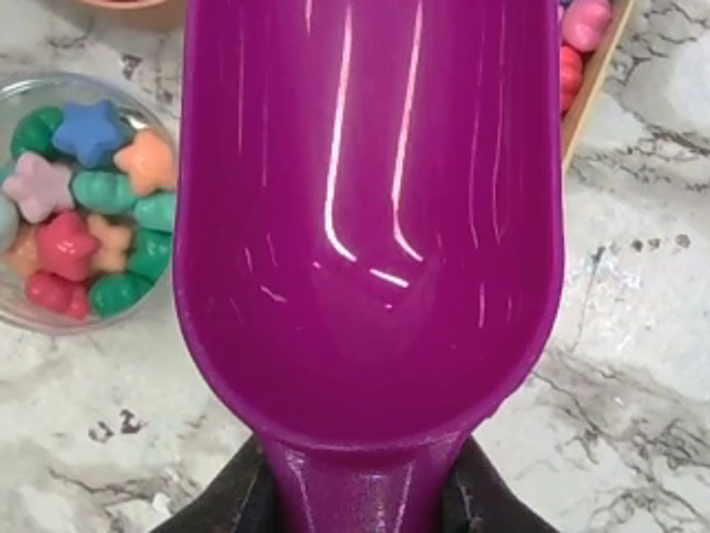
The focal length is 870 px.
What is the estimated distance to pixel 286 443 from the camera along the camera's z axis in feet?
0.38

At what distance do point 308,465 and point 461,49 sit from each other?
2.95 inches

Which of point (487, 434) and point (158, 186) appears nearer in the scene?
point (158, 186)

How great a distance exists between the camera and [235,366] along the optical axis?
0.13 metres

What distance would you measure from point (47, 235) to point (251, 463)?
0.691 ft

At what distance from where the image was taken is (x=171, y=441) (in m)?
0.34

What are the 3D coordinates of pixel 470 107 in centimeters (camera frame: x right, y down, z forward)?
(1.9, -2.6, 14.6)

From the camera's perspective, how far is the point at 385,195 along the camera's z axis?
0.484 ft

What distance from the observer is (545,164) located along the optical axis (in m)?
0.13

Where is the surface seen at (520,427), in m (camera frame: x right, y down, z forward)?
(0.067, 0.065, 0.344)

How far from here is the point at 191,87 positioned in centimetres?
14.1

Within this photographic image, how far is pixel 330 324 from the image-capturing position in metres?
0.14

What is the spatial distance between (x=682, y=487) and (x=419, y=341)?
0.840ft

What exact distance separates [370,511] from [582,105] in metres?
0.22

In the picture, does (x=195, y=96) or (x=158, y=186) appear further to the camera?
(x=158, y=186)

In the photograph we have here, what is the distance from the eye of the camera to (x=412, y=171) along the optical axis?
14.8 cm

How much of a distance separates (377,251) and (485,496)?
52 millimetres

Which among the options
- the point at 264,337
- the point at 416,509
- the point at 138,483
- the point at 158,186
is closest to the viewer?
the point at 416,509

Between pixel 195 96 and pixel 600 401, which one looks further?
pixel 600 401

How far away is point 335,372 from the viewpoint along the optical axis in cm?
13.3

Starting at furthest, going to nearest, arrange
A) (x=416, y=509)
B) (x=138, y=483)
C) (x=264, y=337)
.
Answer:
(x=138, y=483)
(x=264, y=337)
(x=416, y=509)

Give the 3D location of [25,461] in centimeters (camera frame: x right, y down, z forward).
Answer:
(-12.8, 7.6, 34.0)

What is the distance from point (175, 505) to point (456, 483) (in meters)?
0.25
